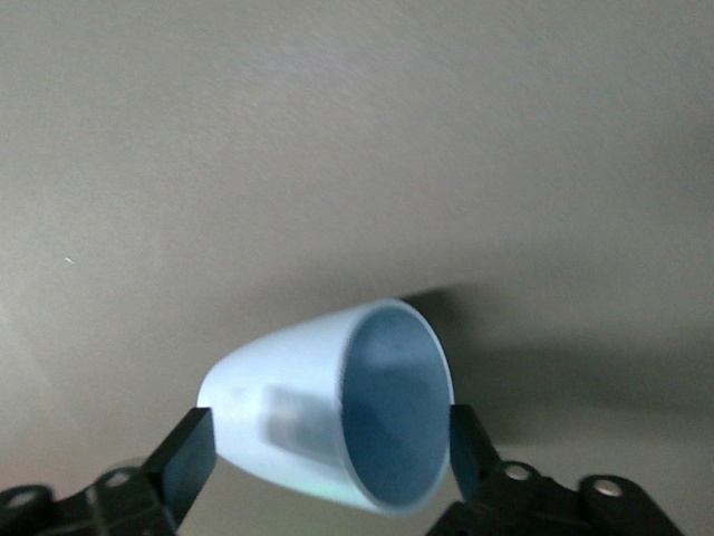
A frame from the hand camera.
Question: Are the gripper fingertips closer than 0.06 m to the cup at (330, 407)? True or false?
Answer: true

